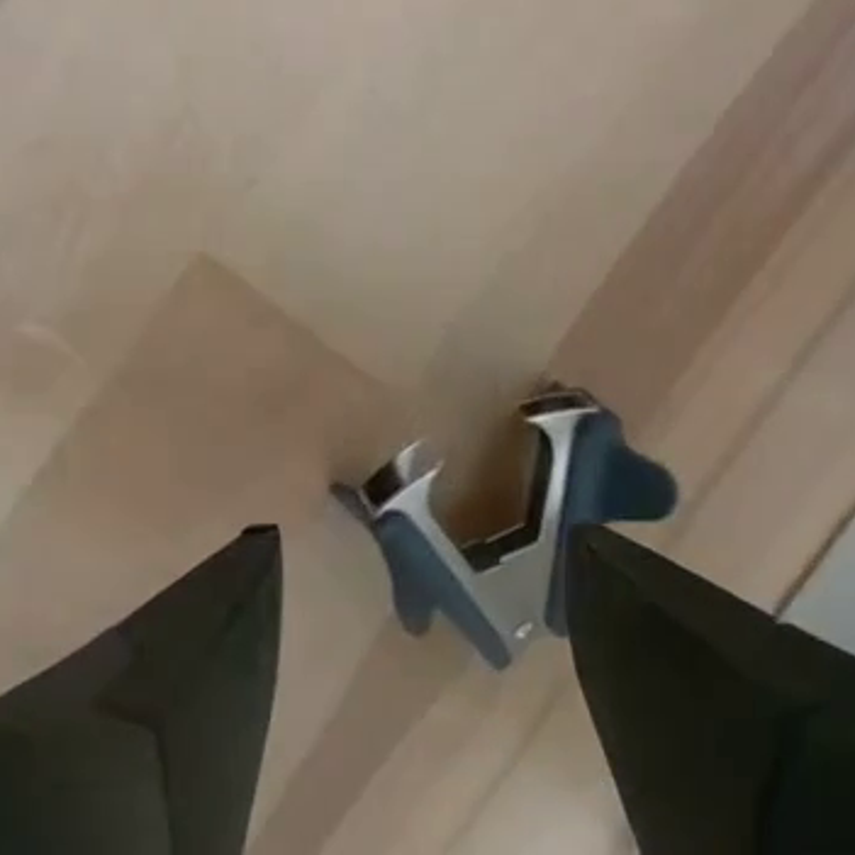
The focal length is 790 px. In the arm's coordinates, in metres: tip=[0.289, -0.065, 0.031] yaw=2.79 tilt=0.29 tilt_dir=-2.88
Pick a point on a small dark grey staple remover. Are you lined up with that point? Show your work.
Small dark grey staple remover: at (498, 546)
Where the gripper would land: (367, 488)
Gap right in the image ≈ 0.025 m
Gap up in the image ≈ -0.012 m
Image right, in the arm's axes = (cos(yaw), sin(yaw)) = (cos(2.79), sin(2.79)) = (-0.939, 0.344)
Image up, in the arm's axes = (-sin(yaw), cos(yaw)) = (-0.344, -0.939)
Move = gap right · image right + gap up · image up = 0.025 · (-0.939, 0.344) + (-0.012) · (-0.344, -0.939) = (-0.019, 0.020) m
Goal = tip + move = (0.289, -0.065) + (-0.019, 0.020) = (0.270, -0.045) m
Length of the move = √((-0.019)² + 0.020²) = 0.028 m
Lined up (within 0.02 m)? 0.028 ≥ 0.02, so no
